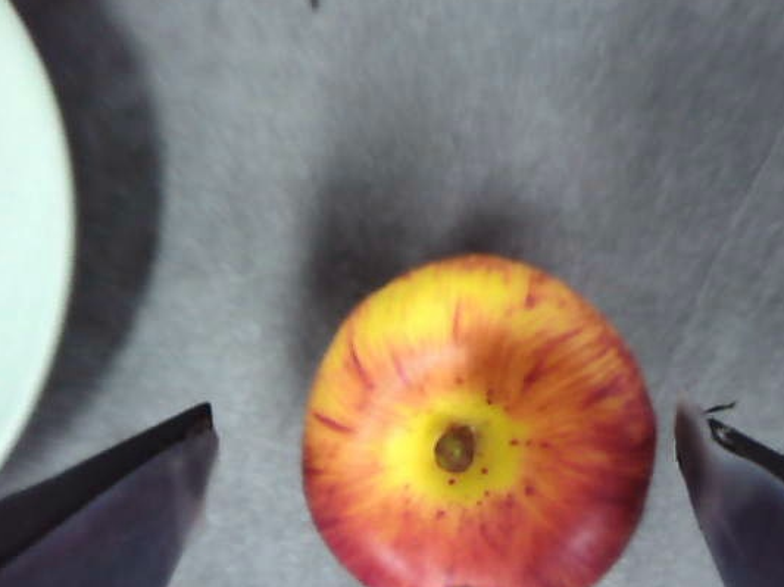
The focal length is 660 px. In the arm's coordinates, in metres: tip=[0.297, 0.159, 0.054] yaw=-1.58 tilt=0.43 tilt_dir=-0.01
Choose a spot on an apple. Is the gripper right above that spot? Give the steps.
Apple: at (480, 437)
Going straight down, the gripper lands at: (452, 423)
Gap right in the image: about 0.005 m
Gap up in the image: about 0.000 m
Image right, in the arm's axes = (cos(yaw), sin(yaw)) = (cos(-1.58), sin(-1.58)) = (-0.009, -1.000)
Image up, in the arm's axes = (-sin(yaw), cos(yaw)) = (1.000, -0.009)
Move = gap right * image right + gap up * image up = 0.005 * (-0.009, -1.000) + 0.000 * (1.000, -0.009) = (0.000, -0.005) m
Target = tip + move = (0.297, 0.159) + (0.000, -0.005) = (0.297, 0.154) m
Length of the move = sqrt(0.000^2 + (-0.005)^2) = 0.005 m
Lined up (within 0.02 m)? 0.005 < 0.02, so yes
